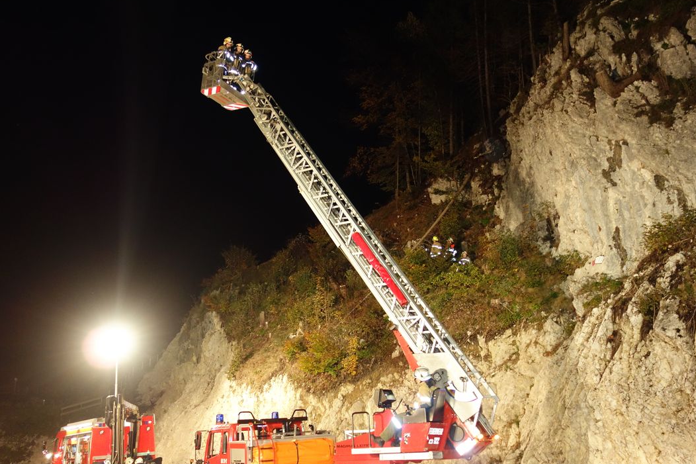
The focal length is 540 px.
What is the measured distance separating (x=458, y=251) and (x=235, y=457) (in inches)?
503

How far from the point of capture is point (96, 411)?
1503 inches

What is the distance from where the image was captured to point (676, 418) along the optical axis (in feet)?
32.7

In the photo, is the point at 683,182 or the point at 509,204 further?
the point at 509,204

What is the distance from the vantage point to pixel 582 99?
669 inches

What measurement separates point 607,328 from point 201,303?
2583 cm

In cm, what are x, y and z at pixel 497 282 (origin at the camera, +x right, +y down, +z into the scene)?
(482, 165, 1745)

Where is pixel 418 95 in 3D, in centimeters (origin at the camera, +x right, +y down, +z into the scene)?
(380, -737, 2919)

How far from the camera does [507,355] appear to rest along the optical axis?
15.4 metres

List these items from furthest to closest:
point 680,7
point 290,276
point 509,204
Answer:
point 290,276
point 509,204
point 680,7

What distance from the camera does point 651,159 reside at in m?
14.2

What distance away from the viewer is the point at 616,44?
55.8ft

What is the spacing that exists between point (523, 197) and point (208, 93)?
11.2 metres

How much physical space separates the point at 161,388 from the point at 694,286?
27.9 m

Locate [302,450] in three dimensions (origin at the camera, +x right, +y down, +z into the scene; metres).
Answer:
(-1.06, 5.07, 12.42)

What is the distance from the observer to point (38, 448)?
1381 inches

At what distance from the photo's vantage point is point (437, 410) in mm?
10077

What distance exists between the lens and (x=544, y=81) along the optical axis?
1959cm

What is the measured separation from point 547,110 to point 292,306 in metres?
15.0

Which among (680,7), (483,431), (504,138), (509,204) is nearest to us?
(483,431)

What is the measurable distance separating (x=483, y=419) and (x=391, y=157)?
21.9m

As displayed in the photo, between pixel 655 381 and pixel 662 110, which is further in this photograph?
pixel 662 110

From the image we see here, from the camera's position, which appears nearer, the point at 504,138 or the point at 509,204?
the point at 509,204
